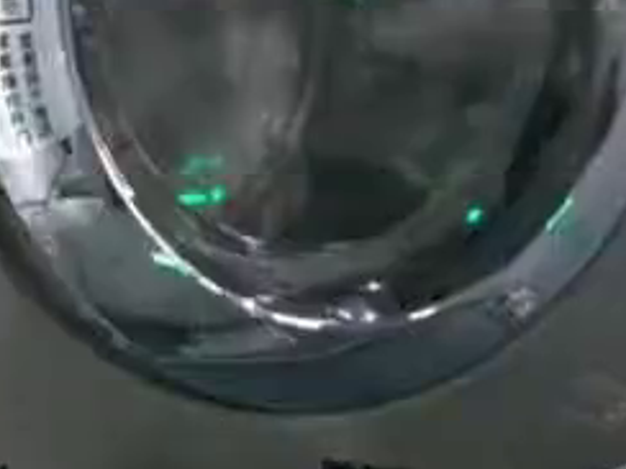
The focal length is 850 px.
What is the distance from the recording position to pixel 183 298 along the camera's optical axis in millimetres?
552

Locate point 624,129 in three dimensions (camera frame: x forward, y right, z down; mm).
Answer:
(688, 222, -76)

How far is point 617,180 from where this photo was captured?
697mm

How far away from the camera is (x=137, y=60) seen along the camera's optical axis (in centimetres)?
57.1

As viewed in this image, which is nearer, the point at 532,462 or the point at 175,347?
the point at 175,347

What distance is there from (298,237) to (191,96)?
13.5 cm

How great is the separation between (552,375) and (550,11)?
30.1 cm

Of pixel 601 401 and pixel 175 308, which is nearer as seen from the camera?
pixel 175 308

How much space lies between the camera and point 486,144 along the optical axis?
0.701m

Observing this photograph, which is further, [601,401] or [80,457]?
[601,401]

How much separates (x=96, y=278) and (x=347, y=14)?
0.905 feet

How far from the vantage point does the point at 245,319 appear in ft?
1.881

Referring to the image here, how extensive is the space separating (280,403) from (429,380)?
0.128 m

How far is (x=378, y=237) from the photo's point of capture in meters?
0.681

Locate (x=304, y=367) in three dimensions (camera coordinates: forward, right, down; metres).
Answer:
(0.615, -0.009, 0.096)

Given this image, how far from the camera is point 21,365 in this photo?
21.42 inches

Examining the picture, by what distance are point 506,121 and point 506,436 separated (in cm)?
26.8

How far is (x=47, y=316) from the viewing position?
0.542m

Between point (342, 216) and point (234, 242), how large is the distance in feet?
0.301

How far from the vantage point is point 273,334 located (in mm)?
586

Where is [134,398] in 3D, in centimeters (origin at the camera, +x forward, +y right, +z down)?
(59.1, -12.8, 11.8)
